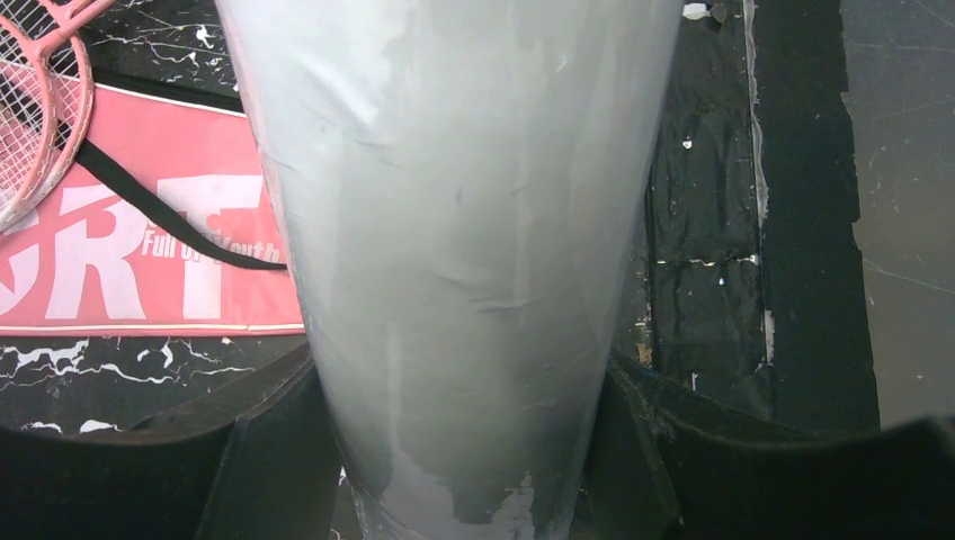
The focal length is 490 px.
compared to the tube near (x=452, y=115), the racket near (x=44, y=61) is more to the left in this shot.
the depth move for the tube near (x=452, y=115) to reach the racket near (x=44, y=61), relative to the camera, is farther
